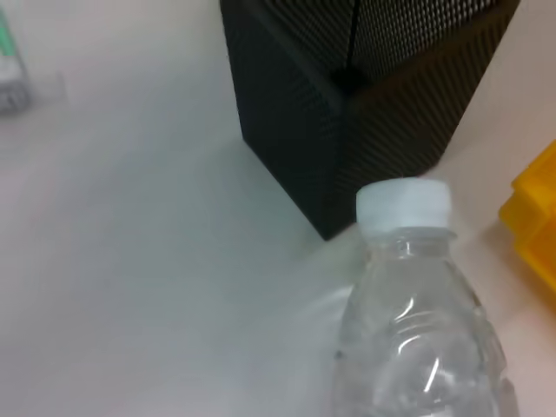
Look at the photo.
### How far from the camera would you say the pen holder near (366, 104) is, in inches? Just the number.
6.1

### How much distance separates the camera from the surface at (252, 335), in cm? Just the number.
22.8

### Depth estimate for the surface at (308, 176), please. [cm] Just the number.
21.1

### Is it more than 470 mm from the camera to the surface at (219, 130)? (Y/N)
N.

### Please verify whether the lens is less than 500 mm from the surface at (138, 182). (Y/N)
Y.

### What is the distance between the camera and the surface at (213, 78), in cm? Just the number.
28.5

